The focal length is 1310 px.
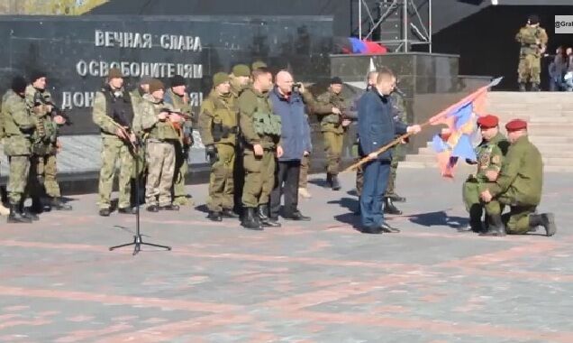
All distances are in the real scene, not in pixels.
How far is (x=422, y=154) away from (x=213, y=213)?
9.90 metres

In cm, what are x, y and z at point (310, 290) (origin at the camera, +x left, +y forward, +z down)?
(-18, 967, 88)

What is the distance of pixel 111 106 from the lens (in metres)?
15.0

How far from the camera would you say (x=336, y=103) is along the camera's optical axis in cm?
1852

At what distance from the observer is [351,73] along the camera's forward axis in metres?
24.5

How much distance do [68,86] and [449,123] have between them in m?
6.74

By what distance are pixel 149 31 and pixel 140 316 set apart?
38.4ft

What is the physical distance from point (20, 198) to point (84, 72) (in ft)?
15.5

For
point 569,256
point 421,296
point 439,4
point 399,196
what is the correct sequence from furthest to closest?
1. point 439,4
2. point 399,196
3. point 569,256
4. point 421,296

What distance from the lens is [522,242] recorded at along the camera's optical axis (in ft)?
40.6

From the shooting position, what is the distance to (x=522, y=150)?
41.7 ft

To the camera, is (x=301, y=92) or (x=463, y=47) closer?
(x=301, y=92)

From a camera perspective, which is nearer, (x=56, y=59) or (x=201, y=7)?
(x=56, y=59)

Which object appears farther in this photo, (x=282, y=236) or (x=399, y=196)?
(x=399, y=196)

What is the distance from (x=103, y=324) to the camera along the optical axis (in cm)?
842

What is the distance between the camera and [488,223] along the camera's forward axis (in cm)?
1301

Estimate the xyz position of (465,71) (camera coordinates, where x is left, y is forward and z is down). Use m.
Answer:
(-4.93, 36.06, -2.75)

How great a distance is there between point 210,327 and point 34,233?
5758 millimetres

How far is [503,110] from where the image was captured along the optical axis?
26.6m

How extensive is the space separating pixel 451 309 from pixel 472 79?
1757 centimetres

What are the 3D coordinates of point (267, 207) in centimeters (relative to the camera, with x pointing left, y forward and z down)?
(21, 1420, 39)

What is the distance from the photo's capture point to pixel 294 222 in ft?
47.3

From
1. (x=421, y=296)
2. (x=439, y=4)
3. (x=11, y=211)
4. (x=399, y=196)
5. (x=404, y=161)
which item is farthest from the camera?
(x=439, y=4)
